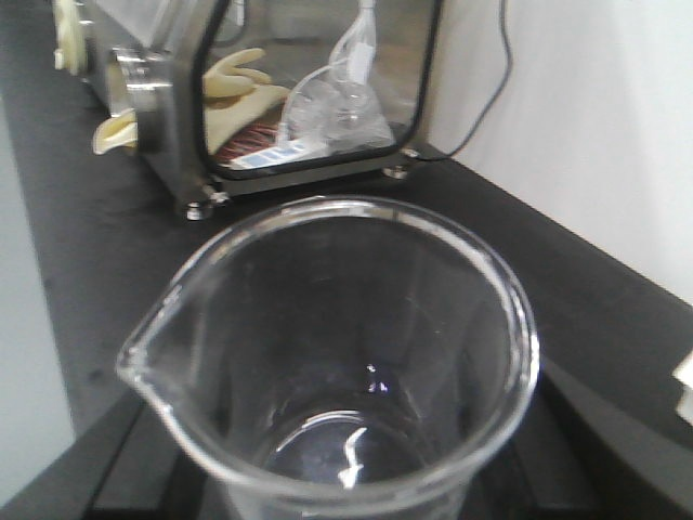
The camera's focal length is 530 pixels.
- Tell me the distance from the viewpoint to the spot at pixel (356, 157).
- 855 millimeters
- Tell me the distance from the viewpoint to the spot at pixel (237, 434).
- 117 millimeters
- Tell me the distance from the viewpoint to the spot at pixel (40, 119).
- 1002 millimeters
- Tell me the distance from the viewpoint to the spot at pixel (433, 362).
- 125 millimeters
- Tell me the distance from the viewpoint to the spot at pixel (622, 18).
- 708 millimeters
